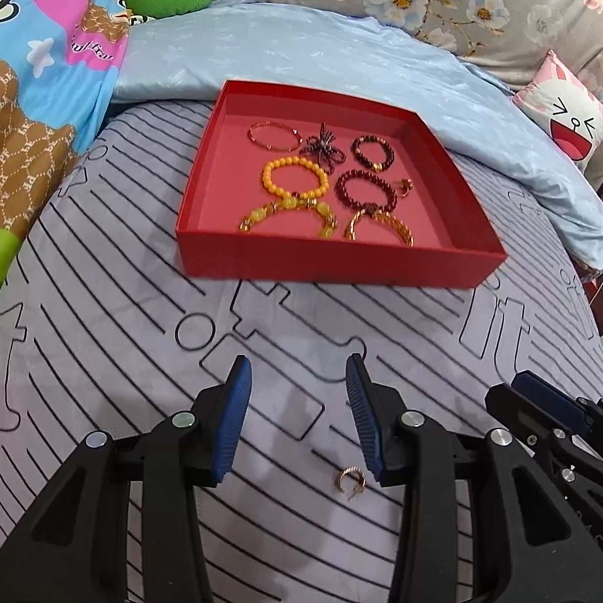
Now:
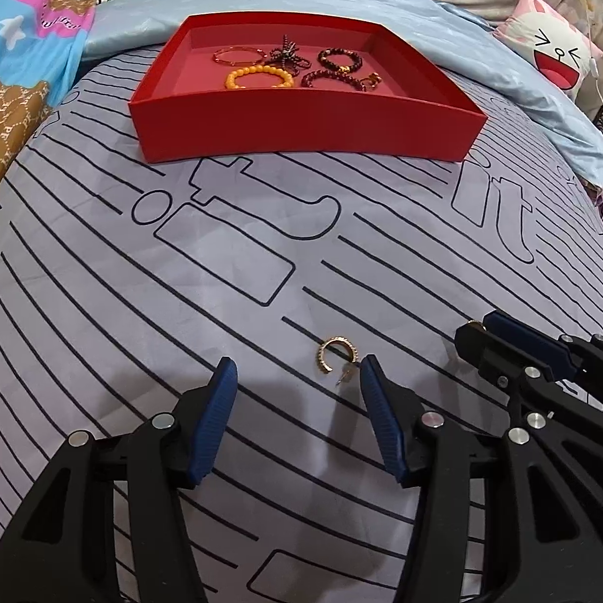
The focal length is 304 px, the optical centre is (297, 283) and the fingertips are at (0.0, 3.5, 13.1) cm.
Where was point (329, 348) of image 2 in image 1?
[347, 475]
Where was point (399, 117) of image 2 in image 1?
[427, 260]
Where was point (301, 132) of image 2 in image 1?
[339, 271]
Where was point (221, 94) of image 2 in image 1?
[267, 240]
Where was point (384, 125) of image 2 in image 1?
[414, 268]
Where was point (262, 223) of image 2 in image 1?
[297, 364]
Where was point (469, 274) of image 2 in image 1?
[465, 407]
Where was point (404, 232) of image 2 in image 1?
[416, 373]
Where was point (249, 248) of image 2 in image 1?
[287, 388]
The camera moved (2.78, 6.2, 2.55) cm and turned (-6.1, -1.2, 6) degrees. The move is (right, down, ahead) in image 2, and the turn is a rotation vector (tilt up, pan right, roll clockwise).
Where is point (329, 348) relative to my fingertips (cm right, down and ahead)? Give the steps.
Same point in image 1: (347, 475)
Lens distortion: too large to triangulate
Estimated depth: about 13.6 cm
Right of the camera = (x - centre x) * depth / focal length = (329 - 297) * 13.6 / 304 = 1.4 cm
Down from the camera = (y - centre y) * depth / focal length = (348 - 283) * 13.6 / 304 = 2.9 cm
From the fingertips = (right, down, depth) - fingertips = (1.4, 2.9, 13.6) - (0.0, 3.5, 13.1) = (1.4, -0.6, 0.5) cm
Would the fingertips close on that exact spot? maybe
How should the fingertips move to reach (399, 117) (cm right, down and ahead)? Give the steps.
Same point in image 1: (427, 260)
Lens distortion: too large to triangulate
Estimated depth: about 16.8 cm
Right of the camera: about 6.6 cm
Down from the camera: about -10.8 cm
From the fingertips = (right, down, depth) - fingertips = (6.6, -10.8, 16.8) - (0.0, 3.5, 13.1) = (6.6, -14.3, 3.7) cm
Would the fingertips close on that exact spot? no
